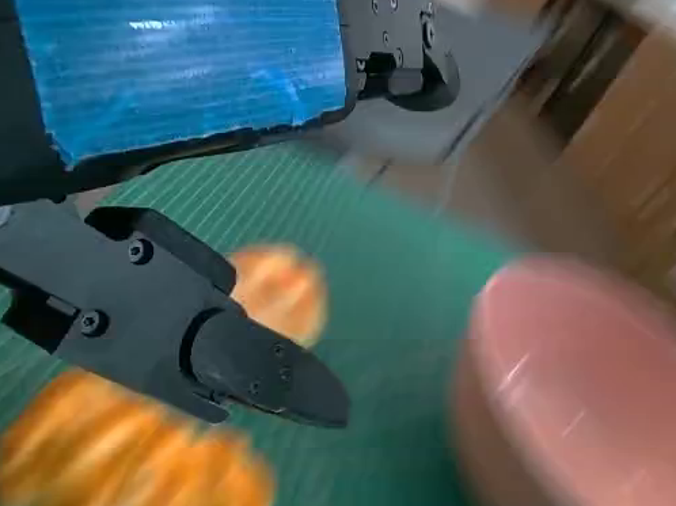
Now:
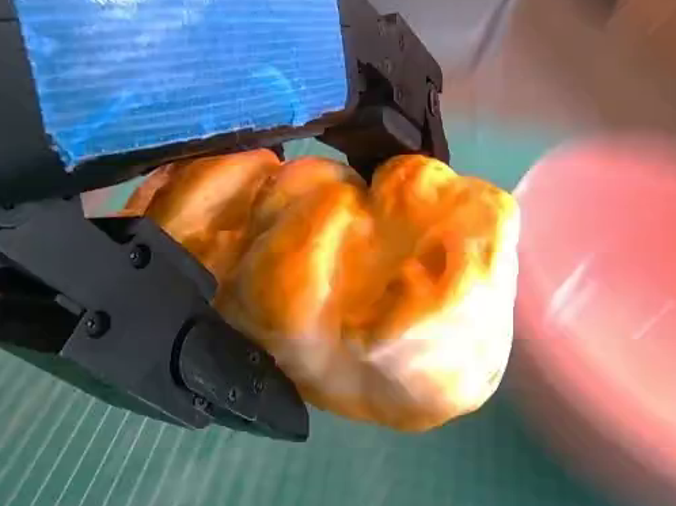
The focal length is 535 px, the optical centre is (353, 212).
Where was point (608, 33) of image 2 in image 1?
[556, 169]
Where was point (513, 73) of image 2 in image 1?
[468, 182]
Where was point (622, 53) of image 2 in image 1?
[564, 190]
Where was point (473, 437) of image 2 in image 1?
[409, 488]
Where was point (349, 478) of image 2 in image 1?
[297, 500]
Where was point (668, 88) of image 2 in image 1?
[597, 232]
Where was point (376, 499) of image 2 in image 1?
out of view
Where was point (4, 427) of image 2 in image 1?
out of view
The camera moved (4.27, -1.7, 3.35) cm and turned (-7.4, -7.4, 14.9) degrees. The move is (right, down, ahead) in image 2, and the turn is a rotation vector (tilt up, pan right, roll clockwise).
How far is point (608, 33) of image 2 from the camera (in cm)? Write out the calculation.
Same point in image 1: (556, 169)
Lens distortion: small
Corrected for the turn = (556, 169) rotated by (7.4, 7.4, -14.9) degrees = (616, 29)
Disparity in x = 616 − 608 = 8 px, too small to triangulate
Depth by eye ≈ 244.4 cm
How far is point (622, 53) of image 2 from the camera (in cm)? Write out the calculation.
Same point in image 1: (564, 190)
Lens distortion: small
Corrected for the turn = (564, 190) rotated by (7.4, 7.4, -14.9) degrees = (630, 49)
Disparity in x = 630 − 622 = 8 px, too small to triangulate
Depth by eye ≈ 227.9 cm
